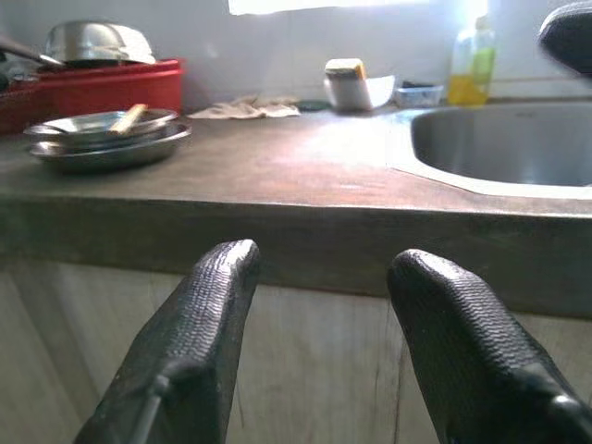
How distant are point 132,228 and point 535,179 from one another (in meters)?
0.705

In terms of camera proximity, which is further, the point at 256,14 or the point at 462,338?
the point at 256,14

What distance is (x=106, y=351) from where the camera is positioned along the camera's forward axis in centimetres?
49.3

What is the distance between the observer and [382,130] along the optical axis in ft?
1.755

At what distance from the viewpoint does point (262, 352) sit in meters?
0.412

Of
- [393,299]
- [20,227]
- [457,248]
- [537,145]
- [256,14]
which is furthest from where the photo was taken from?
[256,14]

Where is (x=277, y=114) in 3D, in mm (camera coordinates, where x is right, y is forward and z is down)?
(-43, 717, -206)

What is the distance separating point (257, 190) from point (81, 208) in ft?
0.567

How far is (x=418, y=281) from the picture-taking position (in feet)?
0.283

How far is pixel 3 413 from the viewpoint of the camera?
0.433 meters

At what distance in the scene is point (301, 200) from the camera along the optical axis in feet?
1.013

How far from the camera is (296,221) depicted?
301 mm

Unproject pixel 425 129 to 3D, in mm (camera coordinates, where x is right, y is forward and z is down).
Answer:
(219, 658, -163)

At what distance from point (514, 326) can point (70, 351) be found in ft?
1.910

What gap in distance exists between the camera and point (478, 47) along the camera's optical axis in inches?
25.65

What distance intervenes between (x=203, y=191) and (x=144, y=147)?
12.3 cm

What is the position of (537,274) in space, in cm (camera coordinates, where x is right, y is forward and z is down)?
(17.1, 26.8, 3.8)

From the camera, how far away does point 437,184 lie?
320 millimetres

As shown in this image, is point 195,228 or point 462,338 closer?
point 462,338

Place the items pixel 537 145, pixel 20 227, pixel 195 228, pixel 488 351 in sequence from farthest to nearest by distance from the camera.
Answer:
pixel 537 145
pixel 20 227
pixel 195 228
pixel 488 351

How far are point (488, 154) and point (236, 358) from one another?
756 millimetres

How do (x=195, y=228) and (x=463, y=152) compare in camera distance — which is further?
(x=463, y=152)

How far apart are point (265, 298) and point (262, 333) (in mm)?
50
